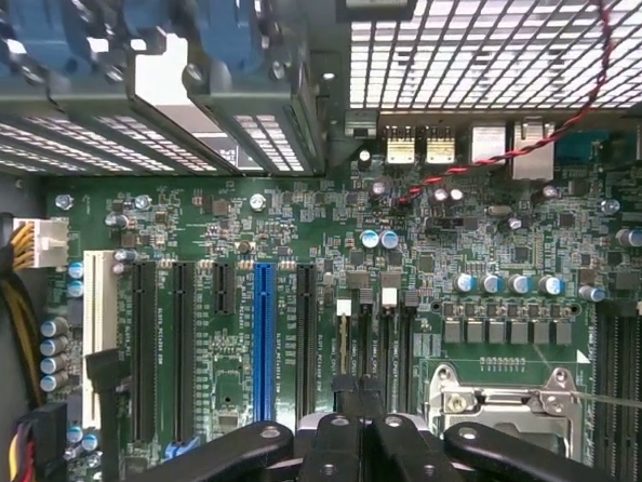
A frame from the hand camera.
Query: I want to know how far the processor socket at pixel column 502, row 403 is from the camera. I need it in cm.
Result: 20.0cm
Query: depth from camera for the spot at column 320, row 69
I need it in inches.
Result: 5.3in
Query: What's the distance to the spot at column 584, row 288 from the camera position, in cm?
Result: 20.1cm
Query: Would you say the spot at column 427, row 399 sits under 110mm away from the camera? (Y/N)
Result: N
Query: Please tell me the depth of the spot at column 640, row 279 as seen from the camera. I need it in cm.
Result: 19.9cm
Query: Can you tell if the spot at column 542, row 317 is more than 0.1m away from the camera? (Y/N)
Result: Y
